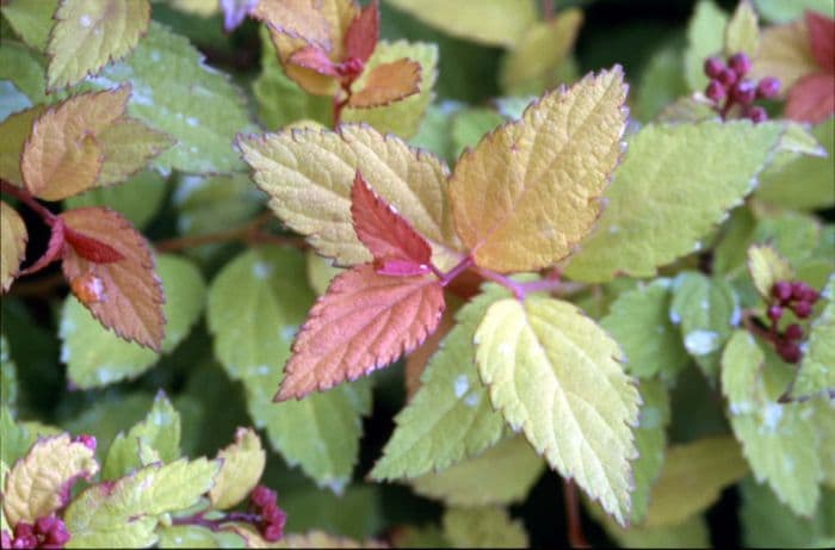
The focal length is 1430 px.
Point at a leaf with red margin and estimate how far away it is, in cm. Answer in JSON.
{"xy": [360, 328], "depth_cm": 21.6}
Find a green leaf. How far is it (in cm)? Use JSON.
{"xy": [263, 354], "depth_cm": 27.6}
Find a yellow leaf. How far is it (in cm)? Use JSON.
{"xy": [562, 393], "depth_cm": 22.3}
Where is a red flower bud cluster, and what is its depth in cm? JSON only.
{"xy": [799, 307], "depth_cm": 25.2}
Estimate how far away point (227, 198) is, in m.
0.318
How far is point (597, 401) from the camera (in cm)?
22.2
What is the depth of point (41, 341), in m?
0.305
